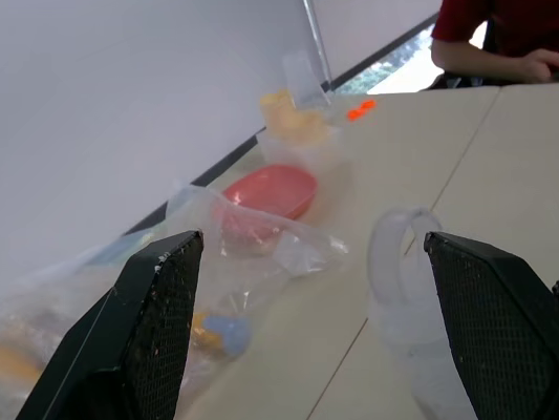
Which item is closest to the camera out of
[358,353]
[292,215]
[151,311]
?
[151,311]

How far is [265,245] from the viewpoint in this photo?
0.461 meters

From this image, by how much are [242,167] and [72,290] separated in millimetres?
353

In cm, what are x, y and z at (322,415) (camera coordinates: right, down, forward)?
(3.3, 16.0, 31.9)

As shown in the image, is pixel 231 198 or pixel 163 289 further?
pixel 231 198

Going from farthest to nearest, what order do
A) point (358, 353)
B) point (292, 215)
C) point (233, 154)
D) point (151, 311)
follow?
1. point (233, 154)
2. point (292, 215)
3. point (358, 353)
4. point (151, 311)

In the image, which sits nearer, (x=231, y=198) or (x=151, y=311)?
(x=151, y=311)

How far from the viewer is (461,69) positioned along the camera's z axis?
1.018 m

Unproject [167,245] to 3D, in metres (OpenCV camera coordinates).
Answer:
(-0.024, 0.007, 0.087)

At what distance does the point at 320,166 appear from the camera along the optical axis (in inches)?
22.88

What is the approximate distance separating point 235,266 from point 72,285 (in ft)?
0.575

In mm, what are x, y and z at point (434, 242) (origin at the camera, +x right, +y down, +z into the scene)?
(38, 8, 100)

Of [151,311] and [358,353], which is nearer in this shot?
[151,311]

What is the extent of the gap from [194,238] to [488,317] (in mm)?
63

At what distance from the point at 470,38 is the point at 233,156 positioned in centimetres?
68.0

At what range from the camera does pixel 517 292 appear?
0.069 m

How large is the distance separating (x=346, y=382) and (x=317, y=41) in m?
0.950

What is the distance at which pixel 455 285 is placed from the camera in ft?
0.290

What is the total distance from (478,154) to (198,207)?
368 millimetres

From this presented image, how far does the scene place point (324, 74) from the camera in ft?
3.692

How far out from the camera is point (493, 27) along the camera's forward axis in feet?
3.276

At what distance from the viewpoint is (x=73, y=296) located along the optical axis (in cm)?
42.5

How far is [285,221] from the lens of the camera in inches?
17.65
